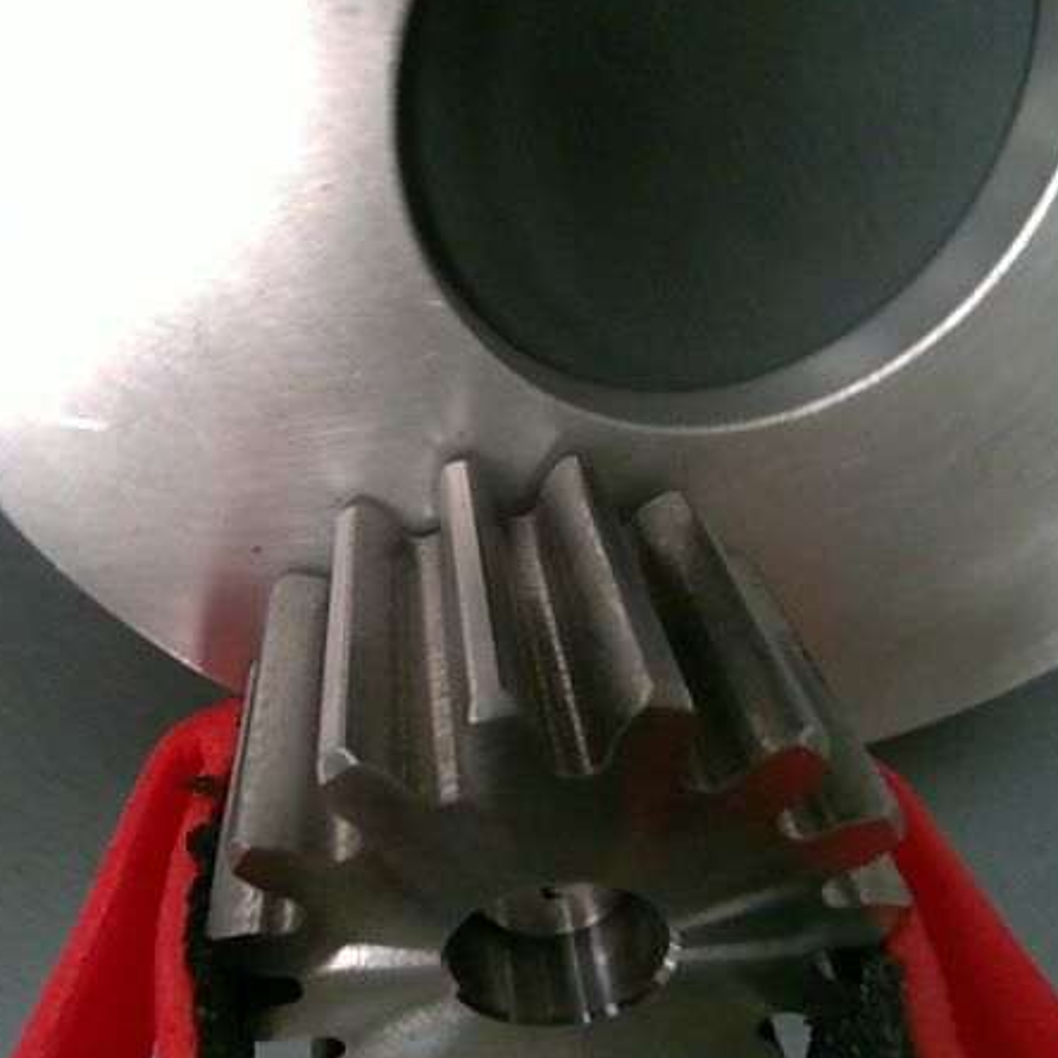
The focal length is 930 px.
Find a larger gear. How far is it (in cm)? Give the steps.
Position in the image: (563, 828)
Edges: (237, 769), (875, 769)
Apparent span = 875 - 237 = 638 px
Physical span: about 4.6 cm
Depth = focal length * physical span / apparent span = 930 * 4.6 / 638 = 6.7 cm
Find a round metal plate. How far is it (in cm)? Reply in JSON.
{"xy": [98, 163], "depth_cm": 6.8}
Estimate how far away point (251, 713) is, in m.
0.073
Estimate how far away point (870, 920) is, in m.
0.068
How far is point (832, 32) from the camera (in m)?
0.075
